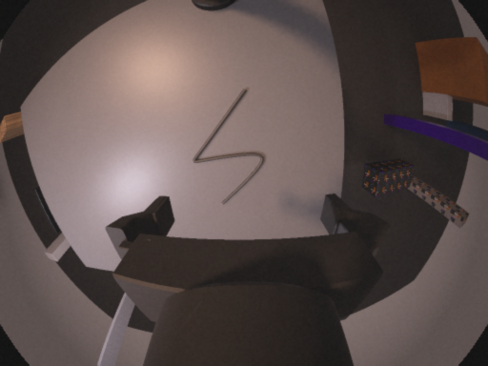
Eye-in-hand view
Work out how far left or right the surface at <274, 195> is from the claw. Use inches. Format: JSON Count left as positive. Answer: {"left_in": -2.3}
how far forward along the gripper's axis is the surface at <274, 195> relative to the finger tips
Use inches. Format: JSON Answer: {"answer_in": 8.9}
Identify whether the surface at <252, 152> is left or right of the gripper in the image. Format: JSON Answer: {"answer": "right"}
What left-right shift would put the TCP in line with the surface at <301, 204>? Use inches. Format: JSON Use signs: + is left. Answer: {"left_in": -4.9}
